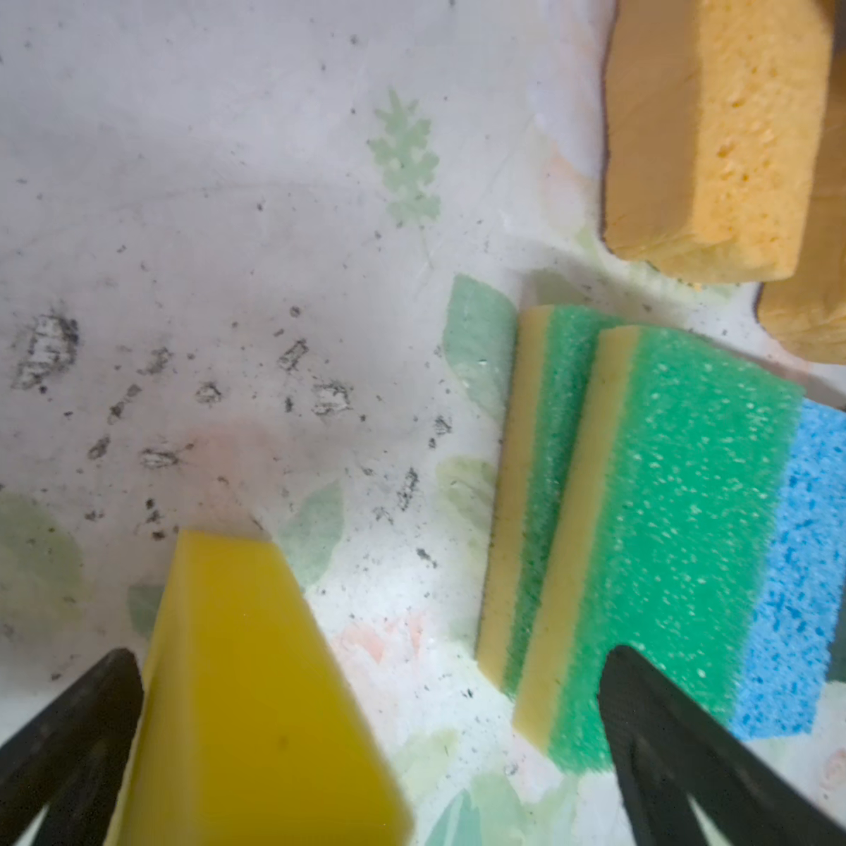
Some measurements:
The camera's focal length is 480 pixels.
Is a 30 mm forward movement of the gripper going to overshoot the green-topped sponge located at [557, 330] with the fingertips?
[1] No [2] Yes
1
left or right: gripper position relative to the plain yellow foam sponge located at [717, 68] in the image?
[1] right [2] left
2
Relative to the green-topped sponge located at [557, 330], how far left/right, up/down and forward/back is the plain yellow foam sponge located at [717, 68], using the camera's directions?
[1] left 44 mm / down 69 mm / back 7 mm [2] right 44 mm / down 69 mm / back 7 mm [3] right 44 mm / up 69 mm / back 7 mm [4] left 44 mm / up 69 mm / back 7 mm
3
